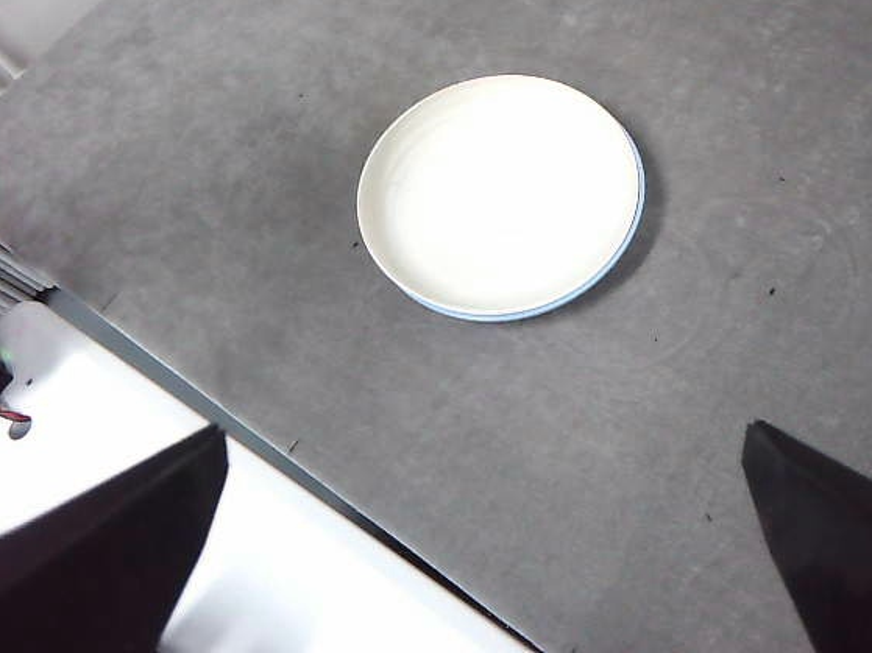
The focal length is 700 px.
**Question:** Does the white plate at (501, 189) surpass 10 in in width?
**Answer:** Nope

